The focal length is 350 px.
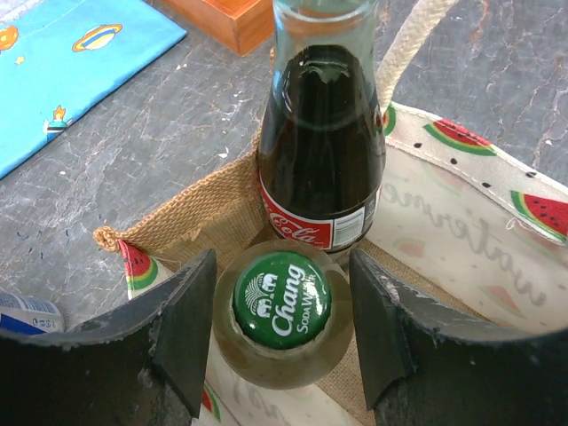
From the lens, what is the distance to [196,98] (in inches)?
14.13

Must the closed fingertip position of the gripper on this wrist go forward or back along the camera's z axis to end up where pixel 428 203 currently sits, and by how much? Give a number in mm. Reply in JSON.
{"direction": "forward", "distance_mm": 41}

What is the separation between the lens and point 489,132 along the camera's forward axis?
0.322 meters

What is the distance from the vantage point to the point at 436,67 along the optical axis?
1.168 ft

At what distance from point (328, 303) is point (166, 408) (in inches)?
2.64

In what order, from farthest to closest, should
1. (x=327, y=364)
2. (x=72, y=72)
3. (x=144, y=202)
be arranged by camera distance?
(x=72, y=72), (x=144, y=202), (x=327, y=364)

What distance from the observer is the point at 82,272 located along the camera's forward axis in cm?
29.5

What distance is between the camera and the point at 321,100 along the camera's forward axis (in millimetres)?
106

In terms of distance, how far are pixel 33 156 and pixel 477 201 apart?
394mm

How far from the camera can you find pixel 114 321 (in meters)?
0.078

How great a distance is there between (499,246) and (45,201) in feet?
1.216

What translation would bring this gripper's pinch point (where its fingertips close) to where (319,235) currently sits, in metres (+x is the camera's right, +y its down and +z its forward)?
(0.016, -0.009, 0.007)

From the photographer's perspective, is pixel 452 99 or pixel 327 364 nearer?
pixel 327 364

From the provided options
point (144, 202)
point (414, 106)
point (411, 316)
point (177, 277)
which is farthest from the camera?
point (414, 106)

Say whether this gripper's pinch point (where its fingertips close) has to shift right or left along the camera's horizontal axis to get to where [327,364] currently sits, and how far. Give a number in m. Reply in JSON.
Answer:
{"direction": "right", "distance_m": 0.018}

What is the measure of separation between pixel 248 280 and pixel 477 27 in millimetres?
399

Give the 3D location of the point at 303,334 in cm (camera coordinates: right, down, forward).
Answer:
(0.5, 4.4, 12.5)

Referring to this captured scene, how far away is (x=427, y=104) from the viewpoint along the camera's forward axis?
33.9cm

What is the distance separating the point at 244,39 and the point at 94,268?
0.267 metres

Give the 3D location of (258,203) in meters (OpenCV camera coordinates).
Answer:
(-0.017, -0.005, 0.187)

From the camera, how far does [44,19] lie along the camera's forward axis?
404 millimetres

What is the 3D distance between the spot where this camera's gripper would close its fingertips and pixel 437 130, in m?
0.088

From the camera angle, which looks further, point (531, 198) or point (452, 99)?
point (452, 99)

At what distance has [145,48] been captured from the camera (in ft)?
1.242

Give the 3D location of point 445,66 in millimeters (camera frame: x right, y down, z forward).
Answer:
(162, -151, 356)

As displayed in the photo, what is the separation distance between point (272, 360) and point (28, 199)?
1.039ft
